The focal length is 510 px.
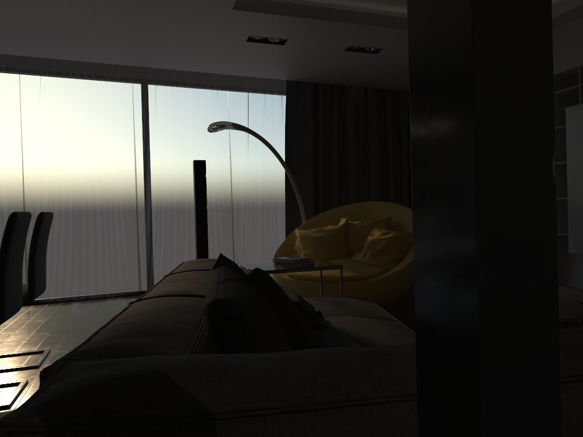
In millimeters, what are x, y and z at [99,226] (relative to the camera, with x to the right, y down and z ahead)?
(-2116, 86, 5976)

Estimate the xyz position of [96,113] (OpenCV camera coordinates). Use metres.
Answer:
(-2.15, -1.18, 5.98)

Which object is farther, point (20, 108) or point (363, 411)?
point (20, 108)

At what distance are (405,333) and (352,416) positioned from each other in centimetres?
143

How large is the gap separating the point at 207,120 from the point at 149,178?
1.00 metres

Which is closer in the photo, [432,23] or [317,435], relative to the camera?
[432,23]

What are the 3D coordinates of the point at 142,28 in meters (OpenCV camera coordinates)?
(-1.24, -1.61, 4.46)

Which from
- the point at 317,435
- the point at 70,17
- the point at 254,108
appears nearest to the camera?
the point at 317,435

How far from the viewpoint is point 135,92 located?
6090 mm

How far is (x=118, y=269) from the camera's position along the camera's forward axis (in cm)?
605

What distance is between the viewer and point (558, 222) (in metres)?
4.42

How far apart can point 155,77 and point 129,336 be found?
5.50 metres

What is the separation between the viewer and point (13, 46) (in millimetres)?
4997

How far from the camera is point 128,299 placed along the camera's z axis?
19.1ft

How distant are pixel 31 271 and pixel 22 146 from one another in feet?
9.34

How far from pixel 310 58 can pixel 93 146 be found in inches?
102

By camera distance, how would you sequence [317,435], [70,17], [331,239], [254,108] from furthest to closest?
[254,108]
[331,239]
[70,17]
[317,435]

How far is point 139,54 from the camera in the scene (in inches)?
205

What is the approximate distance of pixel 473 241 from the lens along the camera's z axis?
1.15 feet

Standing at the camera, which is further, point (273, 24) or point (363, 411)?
point (273, 24)

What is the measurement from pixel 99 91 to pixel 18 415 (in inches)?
229

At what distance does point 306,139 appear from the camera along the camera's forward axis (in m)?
6.41

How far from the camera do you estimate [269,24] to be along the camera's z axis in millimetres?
4319
